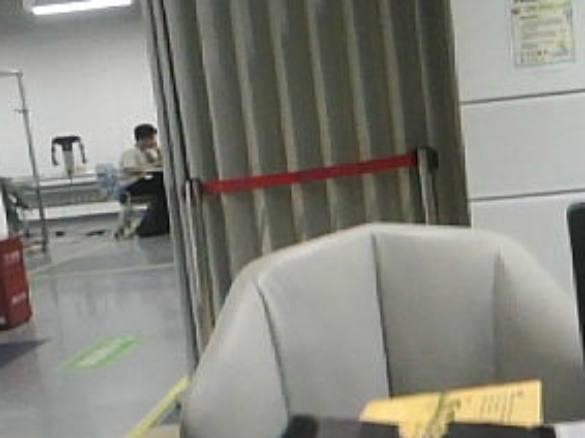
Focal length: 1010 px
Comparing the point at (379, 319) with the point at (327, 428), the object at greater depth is the point at (379, 319).
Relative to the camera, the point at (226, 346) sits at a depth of 116.3 cm.
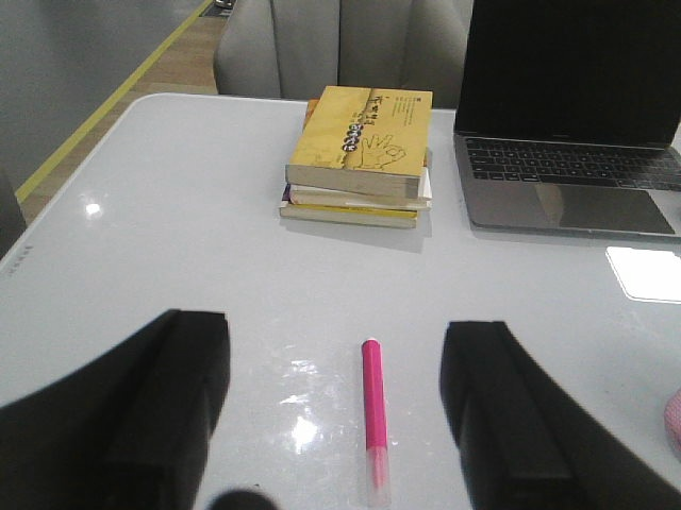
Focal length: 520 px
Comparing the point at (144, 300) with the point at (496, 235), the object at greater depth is the point at (496, 235).
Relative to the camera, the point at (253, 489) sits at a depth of 35.6 cm.
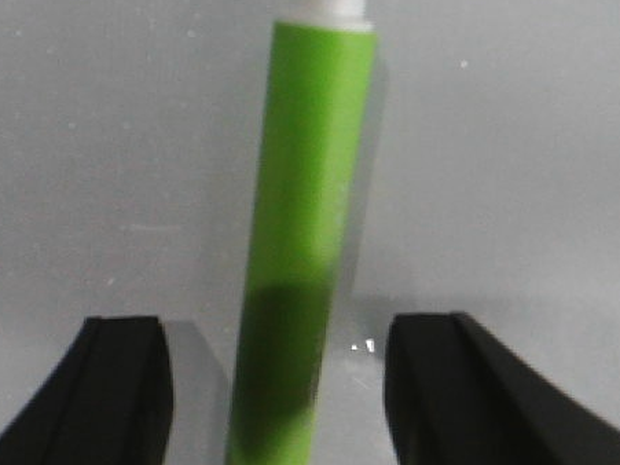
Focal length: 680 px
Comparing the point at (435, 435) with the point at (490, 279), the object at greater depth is the point at (490, 279).
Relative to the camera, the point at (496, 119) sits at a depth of 11.5 cm.
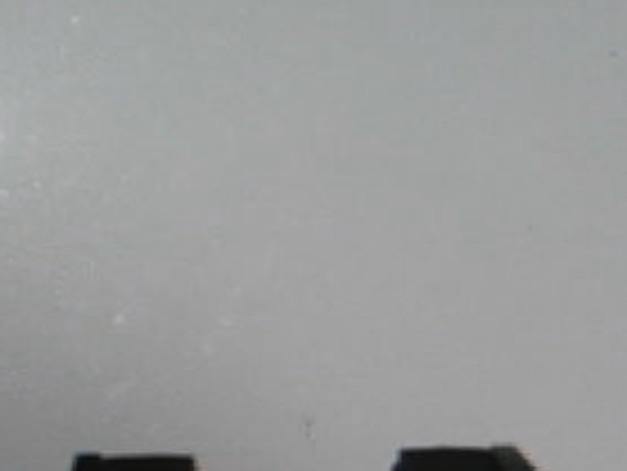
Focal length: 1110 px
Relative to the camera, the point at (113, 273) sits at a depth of 35.1 cm.
